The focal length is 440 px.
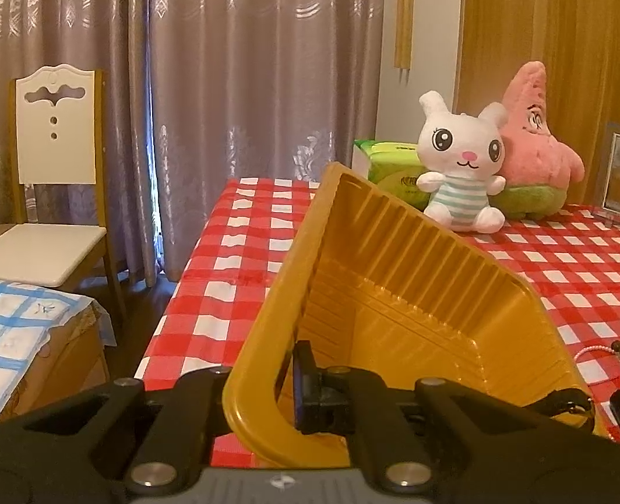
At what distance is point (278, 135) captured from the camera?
5.061ft

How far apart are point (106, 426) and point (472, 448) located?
0.065 metres

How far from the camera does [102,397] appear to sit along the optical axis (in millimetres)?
79

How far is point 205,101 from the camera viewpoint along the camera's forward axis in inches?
58.21

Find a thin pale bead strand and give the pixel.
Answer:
[591, 356]

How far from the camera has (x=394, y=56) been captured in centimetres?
115.5

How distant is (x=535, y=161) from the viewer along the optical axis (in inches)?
22.73

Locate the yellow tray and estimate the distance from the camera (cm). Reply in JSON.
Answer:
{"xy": [416, 283], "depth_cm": 35.4}

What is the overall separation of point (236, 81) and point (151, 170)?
1.577ft

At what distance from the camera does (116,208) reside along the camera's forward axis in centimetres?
158.2

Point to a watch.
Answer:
(567, 405)

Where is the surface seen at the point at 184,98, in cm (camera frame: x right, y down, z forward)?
(-45.3, -56.0, 147.5)

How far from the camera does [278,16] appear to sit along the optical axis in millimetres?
1373

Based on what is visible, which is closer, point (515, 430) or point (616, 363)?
point (515, 430)

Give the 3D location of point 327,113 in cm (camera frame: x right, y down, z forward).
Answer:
(6.4, -49.0, 149.1)

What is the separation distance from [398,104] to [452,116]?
2.003 ft

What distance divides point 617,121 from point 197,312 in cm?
82.5

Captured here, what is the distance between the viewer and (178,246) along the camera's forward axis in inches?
67.33

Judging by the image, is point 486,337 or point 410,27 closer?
point 486,337

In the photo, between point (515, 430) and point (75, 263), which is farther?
point (75, 263)
